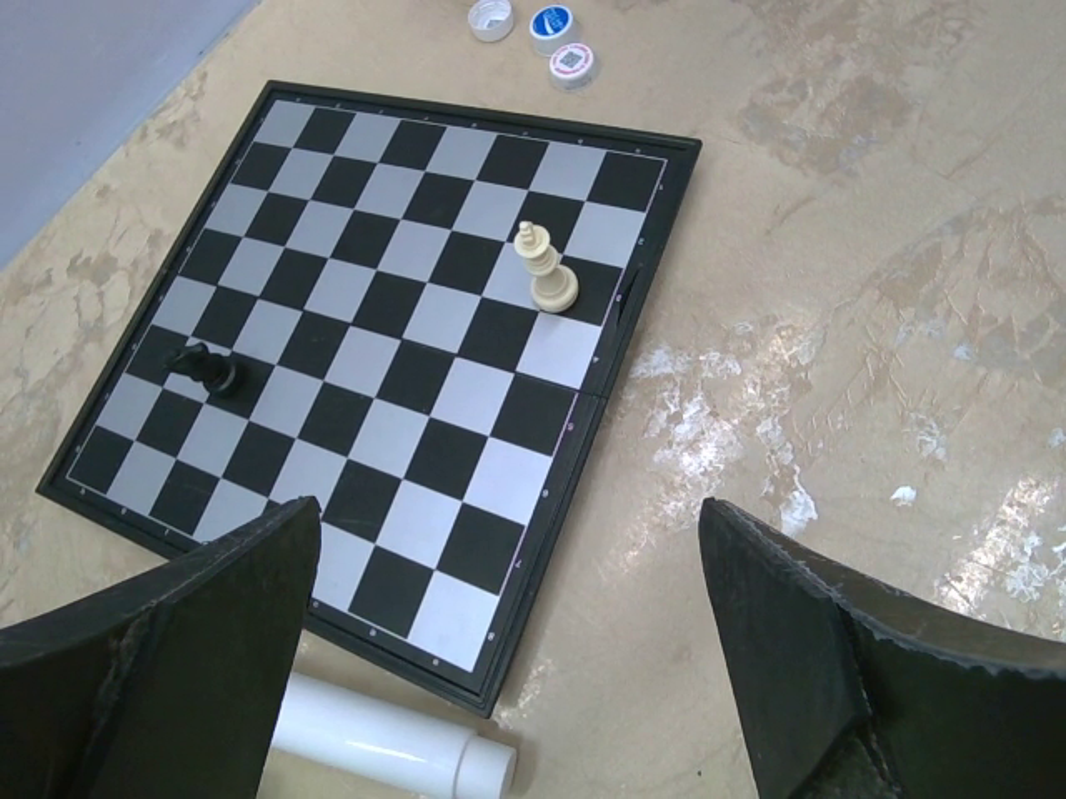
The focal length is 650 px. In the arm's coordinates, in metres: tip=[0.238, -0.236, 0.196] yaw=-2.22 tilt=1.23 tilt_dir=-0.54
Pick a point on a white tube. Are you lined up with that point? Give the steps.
White tube: at (330, 724)
Spot straight below the gripper: (624, 588)
Error right in the picture ≈ -0.132 m
Error up in the picture ≈ -0.060 m
Picture right, in the arm's axes = (cos(yaw), sin(yaw)) = (cos(-2.22), sin(-2.22)) = (-0.605, -0.797)
Picture up, in the arm's axes = (-sin(yaw), cos(yaw)) = (0.797, -0.605)
Move = error right · picture right + error up · picture up = -0.132 · (-0.605, -0.797) + (-0.060) · (0.797, -0.605) = (0.032, 0.142) m
Target = tip + move = (0.238, -0.236) + (0.032, 0.142) = (0.270, -0.094) m
Distance to move = √(0.032² + 0.142²) = 0.146 m
Lined up (within 0.02 m)? 0.146 ≥ 0.02, so no
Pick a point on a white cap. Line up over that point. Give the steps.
White cap: at (575, 65)
Spot straight below the gripper: (624, 588)
Error right in the picture ≈ -0.015 m
Error up in the picture ≈ 0.319 m
Picture right, in the arm's axes = (cos(yaw), sin(yaw)) = (cos(-2.22), sin(-2.22)) = (-0.605, -0.797)
Picture up, in the arm's axes = (-sin(yaw), cos(yaw)) = (0.797, -0.605)
Move = error right · picture right + error up · picture up = -0.015 · (-0.605, -0.797) + 0.319 · (0.797, -0.605) = (0.263, -0.181) m
Target = tip + move = (0.238, -0.236) + (0.263, -0.181) = (0.501, -0.417) m
Distance to move = √(0.263² + (-0.181)²) = 0.319 m
Lined up to begin with (within 0.02 m)? 0.319 ≥ 0.02, so no
